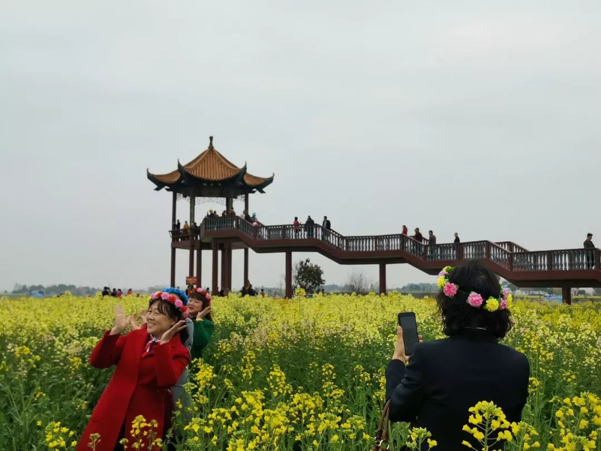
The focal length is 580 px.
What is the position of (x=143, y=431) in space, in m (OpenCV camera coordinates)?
(-1.03, 1.35, 3.81)

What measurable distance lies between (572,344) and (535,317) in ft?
9.27

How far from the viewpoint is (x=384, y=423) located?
8.04 feet

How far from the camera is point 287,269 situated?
2755 cm

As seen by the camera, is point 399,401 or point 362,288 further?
point 362,288

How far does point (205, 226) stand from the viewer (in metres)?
31.0

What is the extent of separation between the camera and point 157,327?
4125mm

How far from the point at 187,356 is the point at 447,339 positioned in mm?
2228

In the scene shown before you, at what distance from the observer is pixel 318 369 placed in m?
5.97

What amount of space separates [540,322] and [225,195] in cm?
2687

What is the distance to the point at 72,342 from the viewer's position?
6148 mm

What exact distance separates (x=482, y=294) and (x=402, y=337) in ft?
1.44

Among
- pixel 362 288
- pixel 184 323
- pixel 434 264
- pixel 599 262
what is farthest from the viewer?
pixel 362 288

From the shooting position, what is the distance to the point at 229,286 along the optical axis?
103 feet

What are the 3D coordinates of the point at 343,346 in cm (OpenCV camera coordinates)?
(52, 146, 704)

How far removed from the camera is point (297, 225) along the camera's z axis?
26469mm

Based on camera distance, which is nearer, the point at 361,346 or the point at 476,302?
the point at 476,302

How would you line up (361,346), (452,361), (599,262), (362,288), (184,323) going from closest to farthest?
(452,361)
(184,323)
(361,346)
(599,262)
(362,288)

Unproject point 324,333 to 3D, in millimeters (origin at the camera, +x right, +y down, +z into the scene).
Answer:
(324, 1440, 7777)

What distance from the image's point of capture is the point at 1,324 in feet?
27.6

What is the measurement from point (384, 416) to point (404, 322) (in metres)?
0.44

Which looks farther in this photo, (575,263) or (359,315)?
(575,263)

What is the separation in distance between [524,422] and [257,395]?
1634 millimetres
